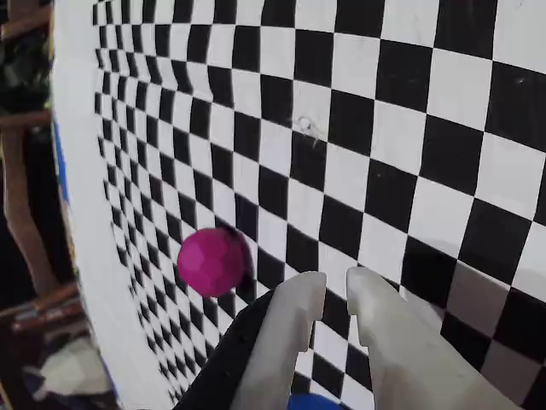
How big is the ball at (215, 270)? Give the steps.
Real size: about 3.3 cm
Edge pixels: (210, 228), (219, 296)
Size in the image = sqrt((219 - 210)^2 + (296 - 228)^2) = 69 px
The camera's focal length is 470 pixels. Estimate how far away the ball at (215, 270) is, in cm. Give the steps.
Distance from the camera = focal length * real size / size in the image = 470 * 3.3 / 69 = 22.5 cm
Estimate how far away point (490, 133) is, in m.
0.119
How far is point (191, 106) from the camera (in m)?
0.236
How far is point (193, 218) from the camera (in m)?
0.266
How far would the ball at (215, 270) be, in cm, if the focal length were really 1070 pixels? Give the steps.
Distance from the camera = focal length * real size / size in the image = 1070 * 3.3 / 69 = 51.2 cm
